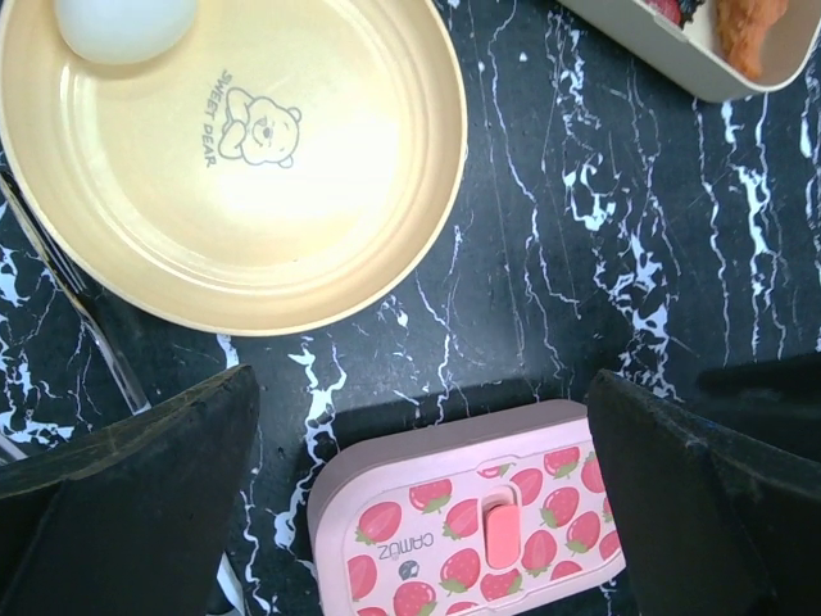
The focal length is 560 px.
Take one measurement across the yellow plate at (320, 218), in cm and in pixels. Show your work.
Actual span: about 19.3 cm
Opposite edges: (9, 168), (463, 168)
Apparent span = 463 - 9 = 454 px
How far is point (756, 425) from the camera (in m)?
0.260
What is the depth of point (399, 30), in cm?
27.2
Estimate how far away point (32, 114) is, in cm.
22.7
